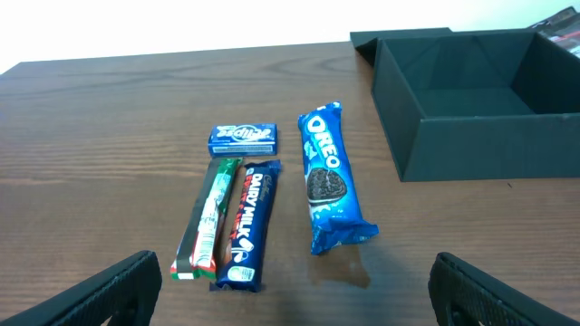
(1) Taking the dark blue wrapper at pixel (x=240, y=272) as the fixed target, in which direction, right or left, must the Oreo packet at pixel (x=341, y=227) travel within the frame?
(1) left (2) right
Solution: 1
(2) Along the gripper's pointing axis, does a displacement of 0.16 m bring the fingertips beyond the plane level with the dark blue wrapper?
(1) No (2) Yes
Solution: 2
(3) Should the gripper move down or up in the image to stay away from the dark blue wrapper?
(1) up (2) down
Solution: 1
